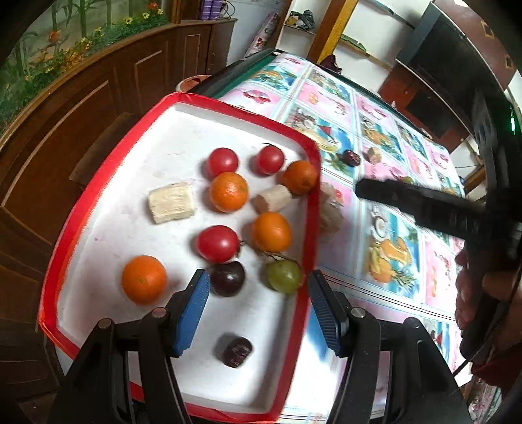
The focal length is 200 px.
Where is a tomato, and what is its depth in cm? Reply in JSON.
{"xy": [218, 242], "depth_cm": 14.0}
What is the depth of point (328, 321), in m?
0.079
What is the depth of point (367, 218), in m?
0.234
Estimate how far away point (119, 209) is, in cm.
15.0
